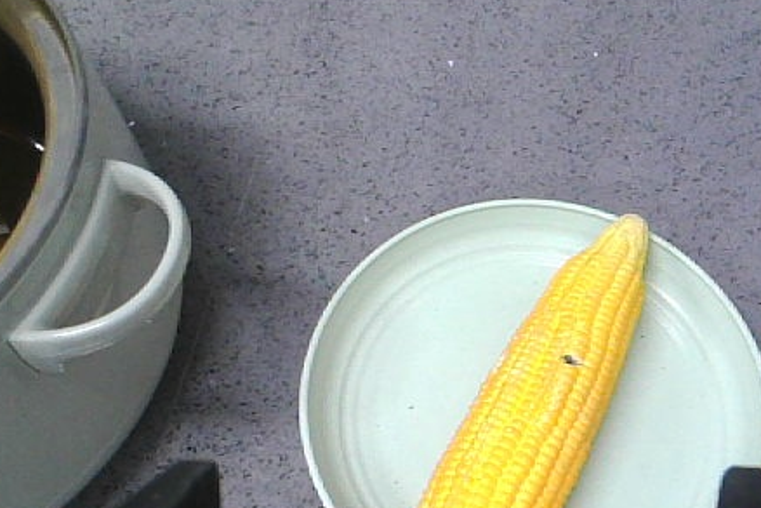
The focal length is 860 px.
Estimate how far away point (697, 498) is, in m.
0.353
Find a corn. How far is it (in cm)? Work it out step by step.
Location: (511, 465)
Endpoints: (489, 375), (598, 426)
Size in the image = √((598 - 489)² + (426 - 375)²) = 120 px
Real size ≈ 4.7 cm
Distance = focal length · real size / size in the image = 860 · 4.7 / 120 = 33.7 cm
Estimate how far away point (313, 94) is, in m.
0.476
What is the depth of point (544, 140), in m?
0.465
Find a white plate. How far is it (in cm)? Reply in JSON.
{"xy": [417, 322], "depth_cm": 39.3}
